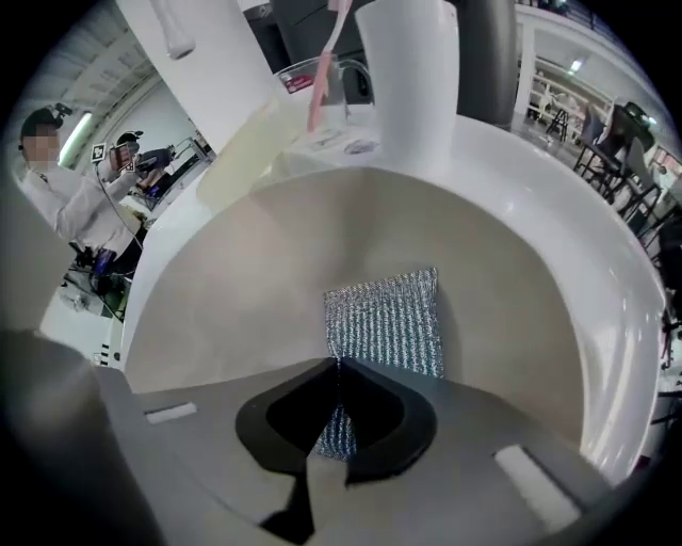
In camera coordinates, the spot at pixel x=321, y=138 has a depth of 17 centimetres.
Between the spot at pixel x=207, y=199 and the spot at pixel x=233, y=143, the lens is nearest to the spot at pixel x=233, y=143.
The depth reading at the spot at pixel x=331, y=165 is 15 centimetres.
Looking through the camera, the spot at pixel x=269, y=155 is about 20 centimetres away.
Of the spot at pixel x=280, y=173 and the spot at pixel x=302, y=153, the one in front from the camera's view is the spot at pixel x=302, y=153.
